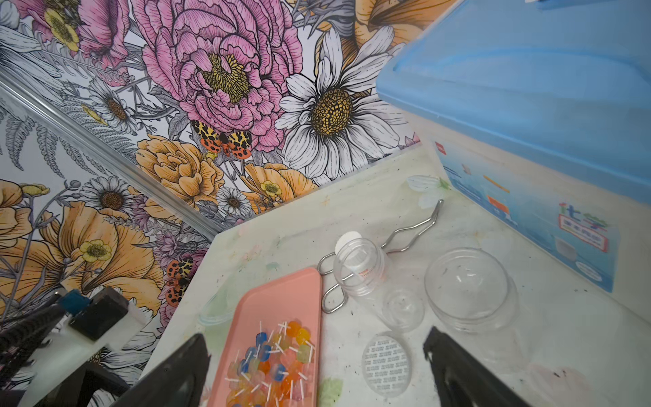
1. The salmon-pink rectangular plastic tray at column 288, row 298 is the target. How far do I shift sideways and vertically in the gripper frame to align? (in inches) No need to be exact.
left 2 inches / down 9 inches
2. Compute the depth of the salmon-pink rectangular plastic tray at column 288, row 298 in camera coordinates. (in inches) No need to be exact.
17 inches
